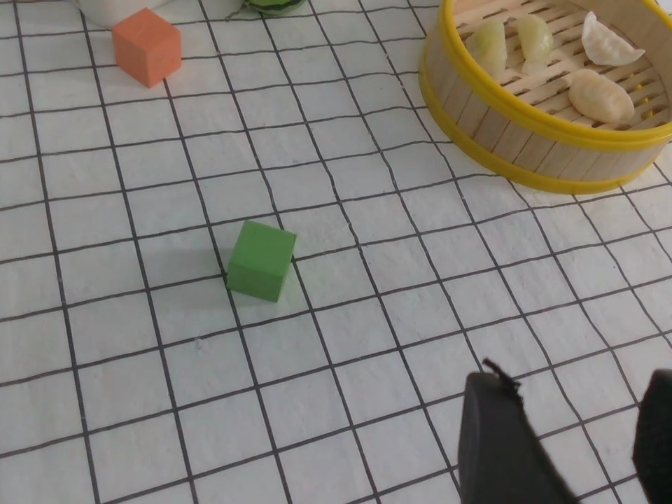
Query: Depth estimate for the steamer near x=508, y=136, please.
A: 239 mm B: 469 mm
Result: B
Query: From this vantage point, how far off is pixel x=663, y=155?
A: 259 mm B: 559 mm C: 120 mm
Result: B
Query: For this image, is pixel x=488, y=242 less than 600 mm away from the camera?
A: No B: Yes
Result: B
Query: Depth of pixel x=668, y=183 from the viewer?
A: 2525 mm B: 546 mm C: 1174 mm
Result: B
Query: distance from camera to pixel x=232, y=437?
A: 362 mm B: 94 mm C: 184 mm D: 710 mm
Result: A
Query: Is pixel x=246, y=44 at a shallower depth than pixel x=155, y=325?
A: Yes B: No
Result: B
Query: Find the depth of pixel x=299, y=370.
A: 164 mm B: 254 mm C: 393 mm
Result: C
